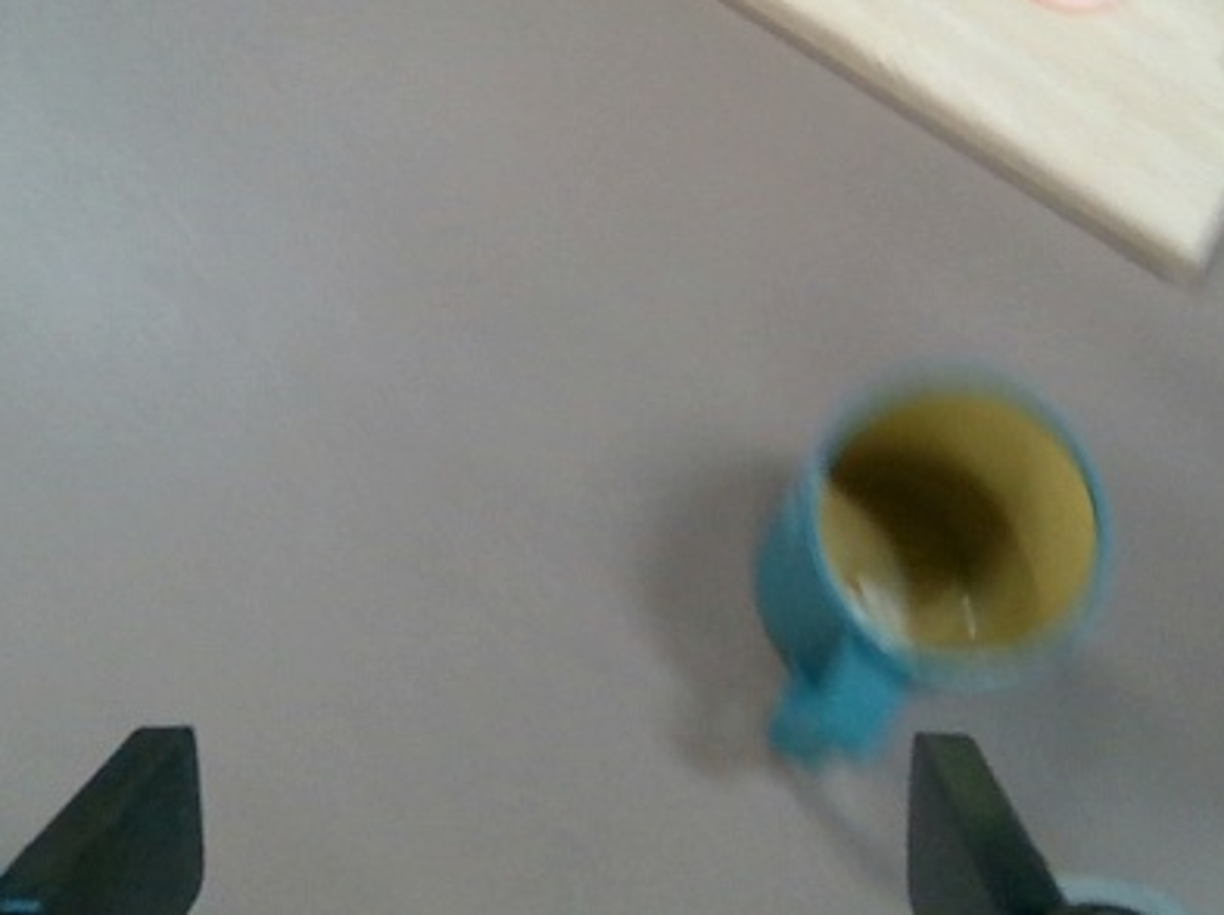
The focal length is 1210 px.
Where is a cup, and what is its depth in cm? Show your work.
Position in the image: (935, 536)
Endpoints: (766, 626), (1089, 465)
Apparent span = √((1089 − 766)² + (626 − 465)²) = 361 px
Actual span ≈ 11.1 cm
Depth = focal length × actual span ÷ apparent span = 1210 × 11.1 ÷ 361 = 37.2 cm
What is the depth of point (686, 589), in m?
0.40
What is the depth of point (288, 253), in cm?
43.2
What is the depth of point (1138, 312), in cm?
45.4
